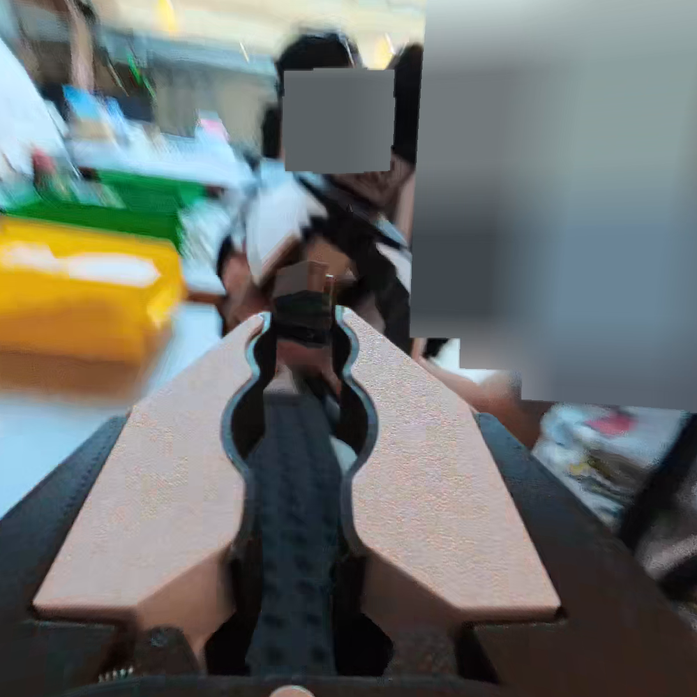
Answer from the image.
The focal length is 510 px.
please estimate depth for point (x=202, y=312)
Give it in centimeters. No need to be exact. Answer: 81
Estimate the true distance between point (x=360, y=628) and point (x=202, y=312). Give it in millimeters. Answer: 619
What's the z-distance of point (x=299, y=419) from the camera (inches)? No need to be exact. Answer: 20
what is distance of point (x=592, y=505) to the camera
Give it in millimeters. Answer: 297
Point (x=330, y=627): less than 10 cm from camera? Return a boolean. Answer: false
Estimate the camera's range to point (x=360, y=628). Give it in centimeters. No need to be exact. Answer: 28
